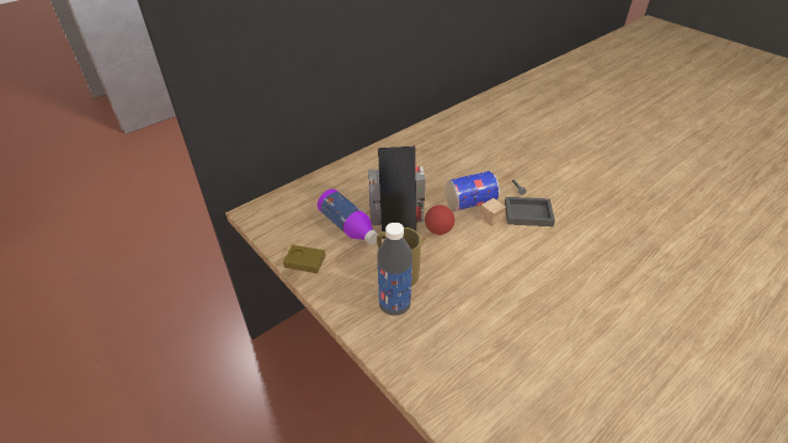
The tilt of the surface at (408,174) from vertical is 20°.
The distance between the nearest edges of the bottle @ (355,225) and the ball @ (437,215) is 109 mm.
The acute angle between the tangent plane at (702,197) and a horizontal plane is 0°.
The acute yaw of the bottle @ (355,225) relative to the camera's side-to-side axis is 49°.
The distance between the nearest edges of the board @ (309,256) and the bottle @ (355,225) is 62 mm.
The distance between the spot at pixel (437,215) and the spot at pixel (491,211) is 133 mm.
